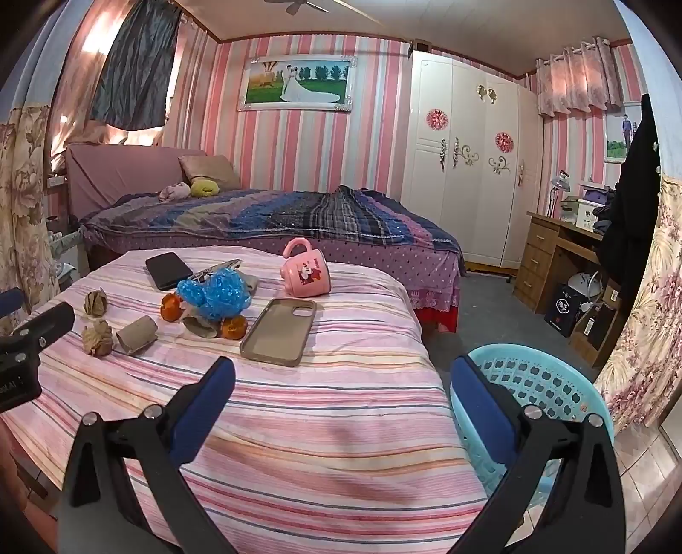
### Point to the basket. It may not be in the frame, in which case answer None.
(541, 384)

